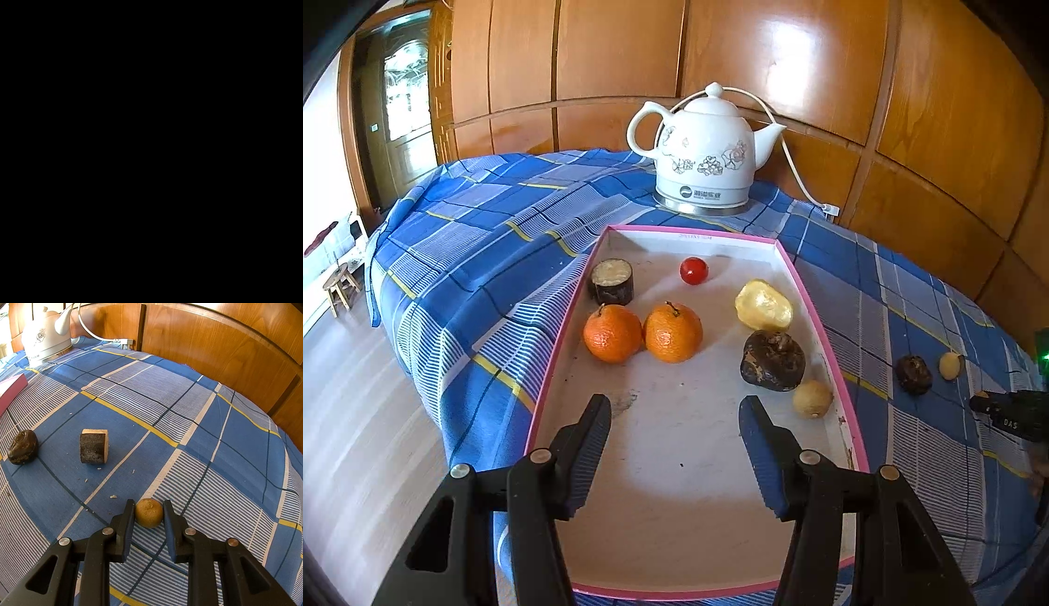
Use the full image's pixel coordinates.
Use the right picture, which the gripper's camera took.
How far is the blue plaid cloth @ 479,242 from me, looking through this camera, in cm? About 28.6 centimetres.
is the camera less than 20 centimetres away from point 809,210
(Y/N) N
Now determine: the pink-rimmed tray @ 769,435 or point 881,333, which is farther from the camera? The more distant is point 881,333.
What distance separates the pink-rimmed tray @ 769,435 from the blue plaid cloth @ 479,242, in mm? The distance is about 365 millimetres.
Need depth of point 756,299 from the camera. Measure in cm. The camera is 21.6 centimetres from point 756,299.
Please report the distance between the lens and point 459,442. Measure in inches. Close to 6.0 inches.
